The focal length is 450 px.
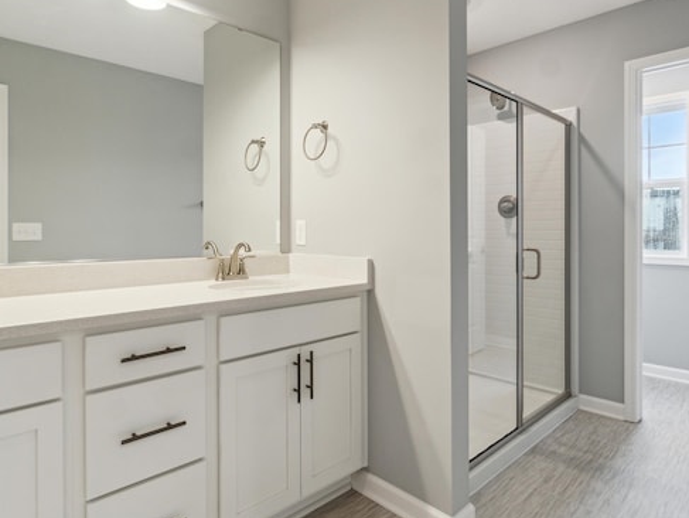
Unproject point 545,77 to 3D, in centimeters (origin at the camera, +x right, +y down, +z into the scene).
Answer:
(136, -123, 297)

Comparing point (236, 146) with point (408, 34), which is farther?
point (236, 146)

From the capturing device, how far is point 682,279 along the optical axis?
337 cm

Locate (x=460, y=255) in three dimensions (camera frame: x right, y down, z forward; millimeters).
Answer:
(438, -17, 1704)

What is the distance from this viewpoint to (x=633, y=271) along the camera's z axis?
2660 mm

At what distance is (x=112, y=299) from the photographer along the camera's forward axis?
1539 millimetres

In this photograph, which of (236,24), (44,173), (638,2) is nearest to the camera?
(44,173)

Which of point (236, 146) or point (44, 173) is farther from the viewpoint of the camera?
point (236, 146)

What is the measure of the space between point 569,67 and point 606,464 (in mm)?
2331

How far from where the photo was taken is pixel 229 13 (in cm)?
204

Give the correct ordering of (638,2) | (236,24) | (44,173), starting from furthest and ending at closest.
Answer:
(638,2) > (236,24) > (44,173)

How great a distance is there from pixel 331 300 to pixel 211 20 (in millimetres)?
1373

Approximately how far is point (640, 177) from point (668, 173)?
1.14 m

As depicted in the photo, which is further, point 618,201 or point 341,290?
point 618,201

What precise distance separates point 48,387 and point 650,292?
3924 millimetres

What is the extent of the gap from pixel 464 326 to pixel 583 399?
1673mm

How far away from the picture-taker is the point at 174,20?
1.91 m

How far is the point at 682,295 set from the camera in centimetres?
338

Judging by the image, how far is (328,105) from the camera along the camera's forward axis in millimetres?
2088

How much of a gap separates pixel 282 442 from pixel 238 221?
103cm

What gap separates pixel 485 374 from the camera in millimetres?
2454

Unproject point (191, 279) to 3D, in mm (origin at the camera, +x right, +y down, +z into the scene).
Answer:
(-681, 87, 2040)

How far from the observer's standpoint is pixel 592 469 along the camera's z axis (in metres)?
2.20
